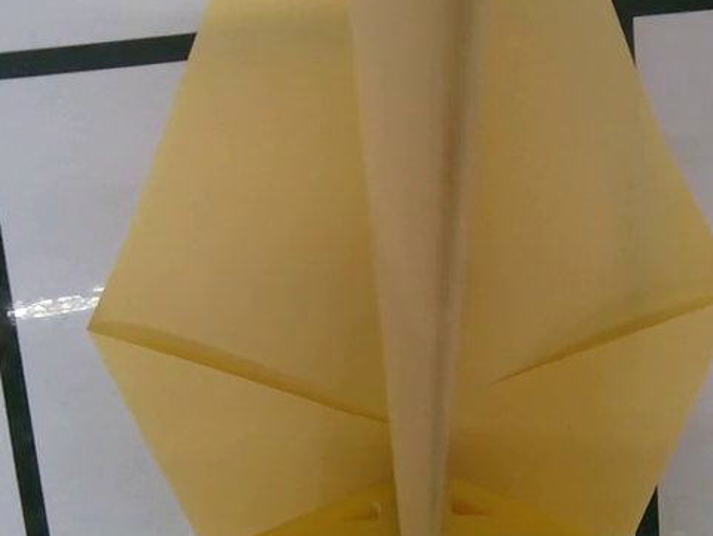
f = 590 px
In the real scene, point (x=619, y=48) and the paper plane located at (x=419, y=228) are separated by 3.9 centimetres, point to point.
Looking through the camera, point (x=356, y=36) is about 8.8 centimetres away.
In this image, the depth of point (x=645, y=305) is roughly 8.6 centimetres.
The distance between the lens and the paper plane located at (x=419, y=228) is 8.8 centimetres.
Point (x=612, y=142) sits 8.5 centimetres from the camera.
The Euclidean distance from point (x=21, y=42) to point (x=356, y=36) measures 5.1 centimetres.
